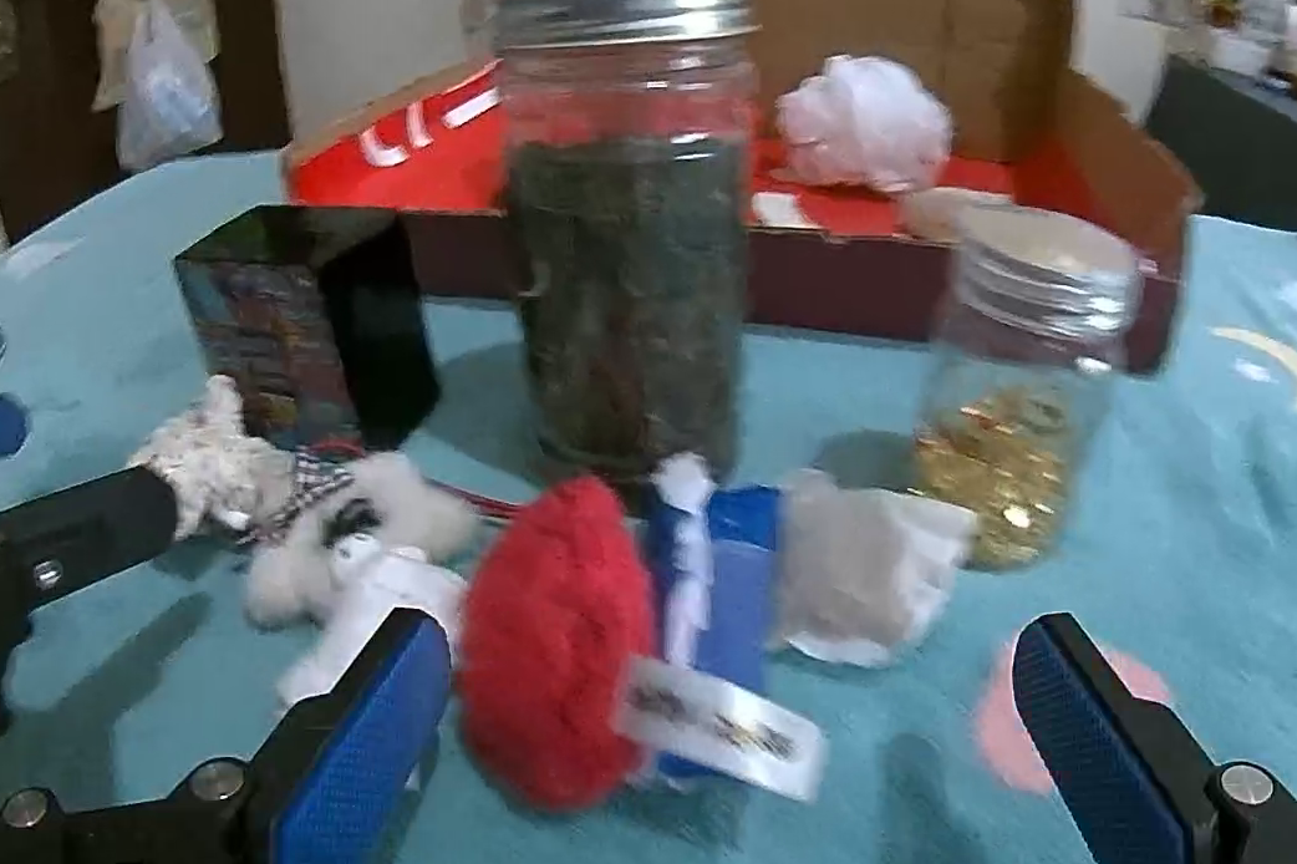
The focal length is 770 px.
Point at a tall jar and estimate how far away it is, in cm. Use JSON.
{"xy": [625, 84], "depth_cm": 13.8}
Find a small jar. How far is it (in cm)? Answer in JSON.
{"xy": [1041, 303], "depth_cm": 14.4}
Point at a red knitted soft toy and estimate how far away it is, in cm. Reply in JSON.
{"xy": [557, 613], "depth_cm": 12.3}
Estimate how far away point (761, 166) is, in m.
0.429
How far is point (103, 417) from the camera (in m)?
0.226
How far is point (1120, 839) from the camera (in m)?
0.071
